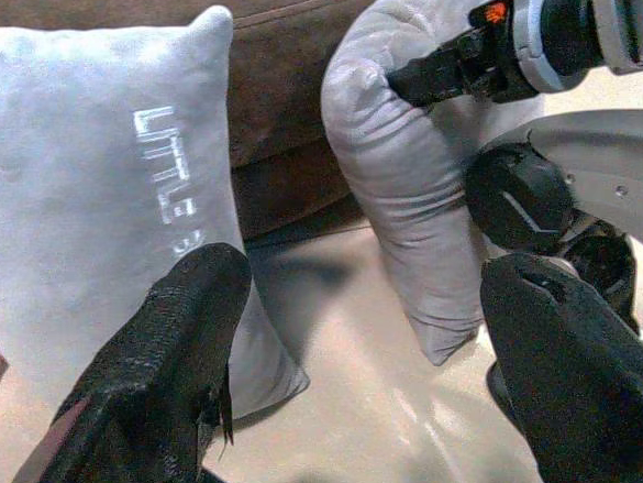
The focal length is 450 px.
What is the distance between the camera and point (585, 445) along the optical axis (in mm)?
66

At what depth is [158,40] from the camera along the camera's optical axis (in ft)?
0.869

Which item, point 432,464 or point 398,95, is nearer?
point 398,95

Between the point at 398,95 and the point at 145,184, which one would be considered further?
the point at 398,95

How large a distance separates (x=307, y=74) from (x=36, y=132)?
0.748 ft

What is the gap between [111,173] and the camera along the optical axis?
27.0 centimetres

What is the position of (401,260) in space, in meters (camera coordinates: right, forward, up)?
(0.085, 0.471, -0.020)

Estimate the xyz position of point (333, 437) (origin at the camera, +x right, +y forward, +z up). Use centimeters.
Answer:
(1.4, 50.7, -22.0)

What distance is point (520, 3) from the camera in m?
0.241

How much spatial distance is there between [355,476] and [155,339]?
19.13 inches

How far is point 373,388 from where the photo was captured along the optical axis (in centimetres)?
53.6

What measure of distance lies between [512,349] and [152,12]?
336 mm

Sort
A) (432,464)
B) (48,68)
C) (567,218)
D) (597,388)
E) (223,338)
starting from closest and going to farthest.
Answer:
(597,388) → (223,338) → (48,68) → (567,218) → (432,464)

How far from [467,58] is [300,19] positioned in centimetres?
15.4

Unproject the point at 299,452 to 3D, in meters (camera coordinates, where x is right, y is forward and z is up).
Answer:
(-0.024, 0.499, -0.234)

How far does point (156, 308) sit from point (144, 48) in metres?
0.241

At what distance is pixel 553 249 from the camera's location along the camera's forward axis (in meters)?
0.333

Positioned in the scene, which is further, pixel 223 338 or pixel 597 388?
pixel 223 338

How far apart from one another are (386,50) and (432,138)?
0.243ft

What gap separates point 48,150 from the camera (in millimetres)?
257

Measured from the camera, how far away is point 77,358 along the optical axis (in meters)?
0.338

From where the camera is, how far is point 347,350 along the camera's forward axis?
1.851 ft

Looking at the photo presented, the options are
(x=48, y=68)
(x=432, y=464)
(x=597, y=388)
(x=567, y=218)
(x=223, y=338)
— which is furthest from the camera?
(x=432, y=464)
